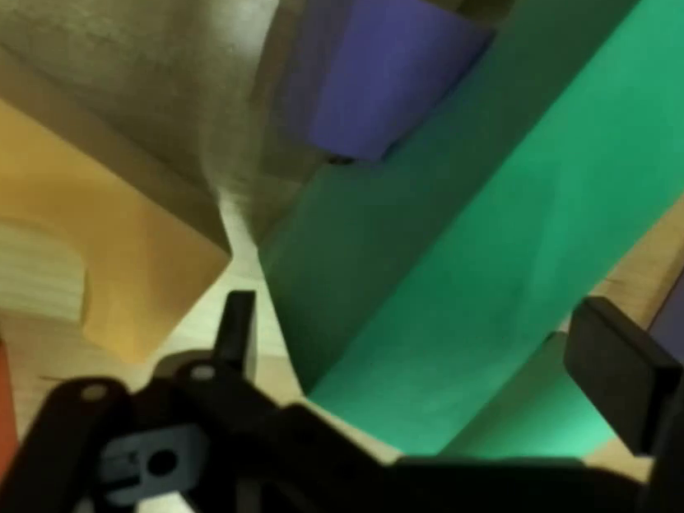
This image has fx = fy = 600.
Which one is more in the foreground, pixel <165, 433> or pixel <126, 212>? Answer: Pixel <165, 433> sits closer.
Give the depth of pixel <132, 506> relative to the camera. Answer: 11.1 cm.
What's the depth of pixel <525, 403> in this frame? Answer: Maybe 21.6 cm.
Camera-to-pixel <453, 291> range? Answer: I'd estimate 11.9 cm.
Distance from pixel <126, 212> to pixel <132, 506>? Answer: I'd say 6.0 cm.
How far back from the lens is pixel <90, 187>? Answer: Roughly 12.5 cm from the viewpoint.
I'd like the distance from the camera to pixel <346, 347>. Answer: Depth: 12.1 cm.
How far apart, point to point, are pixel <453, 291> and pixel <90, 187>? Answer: I'd say 7.8 cm.
